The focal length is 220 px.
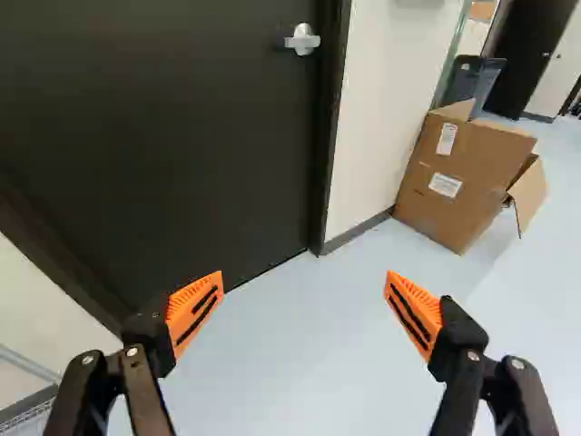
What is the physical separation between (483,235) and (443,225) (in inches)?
14.78

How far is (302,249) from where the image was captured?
1.259 m

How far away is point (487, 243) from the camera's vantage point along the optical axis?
4.450 ft

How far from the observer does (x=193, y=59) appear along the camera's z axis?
1.793ft

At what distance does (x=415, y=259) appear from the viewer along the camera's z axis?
124.9 centimetres

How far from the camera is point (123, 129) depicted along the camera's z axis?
539 millimetres

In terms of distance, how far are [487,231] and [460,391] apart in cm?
181.1

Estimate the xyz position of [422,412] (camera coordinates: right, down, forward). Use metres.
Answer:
(0.420, 0.630, 0.720)

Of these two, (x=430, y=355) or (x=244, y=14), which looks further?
(x=244, y=14)

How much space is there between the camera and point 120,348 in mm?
776

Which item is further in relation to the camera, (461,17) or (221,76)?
(461,17)

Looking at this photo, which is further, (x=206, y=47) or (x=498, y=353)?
(x=498, y=353)

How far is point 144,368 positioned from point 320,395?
0.851 metres

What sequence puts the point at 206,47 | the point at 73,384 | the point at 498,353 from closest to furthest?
the point at 73,384 → the point at 206,47 → the point at 498,353

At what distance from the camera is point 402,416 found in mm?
713

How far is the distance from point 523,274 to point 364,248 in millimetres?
869

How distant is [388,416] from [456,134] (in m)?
1.245

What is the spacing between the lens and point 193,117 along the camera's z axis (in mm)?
615

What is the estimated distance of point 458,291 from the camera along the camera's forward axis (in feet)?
3.583

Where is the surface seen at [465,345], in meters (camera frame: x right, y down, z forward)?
(0.084, 0.060, 0.108)

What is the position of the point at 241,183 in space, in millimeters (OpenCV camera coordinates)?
(-214, -163, 807)

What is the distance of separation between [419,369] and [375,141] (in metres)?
0.980

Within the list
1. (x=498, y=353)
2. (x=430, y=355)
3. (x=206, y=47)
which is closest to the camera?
(x=430, y=355)
